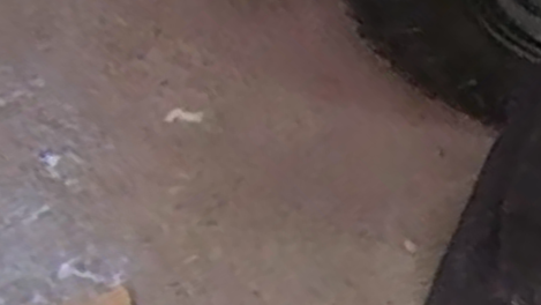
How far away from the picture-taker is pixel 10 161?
1.309 metres

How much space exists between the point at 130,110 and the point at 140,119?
0.074ft

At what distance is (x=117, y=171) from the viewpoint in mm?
1299

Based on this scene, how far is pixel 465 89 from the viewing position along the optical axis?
119.2 cm

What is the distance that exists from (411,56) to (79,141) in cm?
51.7

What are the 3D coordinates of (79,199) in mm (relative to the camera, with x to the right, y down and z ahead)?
(-280, 68, 1275)

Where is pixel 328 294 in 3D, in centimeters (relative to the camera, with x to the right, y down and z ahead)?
(7.6, 18.7, 116.1)

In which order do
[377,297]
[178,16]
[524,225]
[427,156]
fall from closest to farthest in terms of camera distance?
1. [524,225]
2. [377,297]
3. [427,156]
4. [178,16]

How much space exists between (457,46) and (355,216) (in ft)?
0.883

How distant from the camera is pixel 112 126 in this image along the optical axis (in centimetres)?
133.7

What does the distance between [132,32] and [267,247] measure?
44.0 centimetres

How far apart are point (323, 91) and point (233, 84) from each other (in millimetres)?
140

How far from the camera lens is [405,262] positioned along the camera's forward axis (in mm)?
1173

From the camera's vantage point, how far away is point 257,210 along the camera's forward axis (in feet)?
4.080

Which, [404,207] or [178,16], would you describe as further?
[178,16]

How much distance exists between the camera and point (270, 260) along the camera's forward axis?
1197 mm

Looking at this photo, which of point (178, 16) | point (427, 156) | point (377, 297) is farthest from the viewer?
point (178, 16)

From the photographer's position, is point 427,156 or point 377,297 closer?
point 377,297

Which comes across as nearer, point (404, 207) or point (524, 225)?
point (524, 225)

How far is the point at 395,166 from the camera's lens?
1274 millimetres

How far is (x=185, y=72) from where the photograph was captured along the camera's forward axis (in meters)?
1.367

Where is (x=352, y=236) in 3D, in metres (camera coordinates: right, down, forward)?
(0.112, 0.115, 1.212)

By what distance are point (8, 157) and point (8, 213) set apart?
0.333 feet
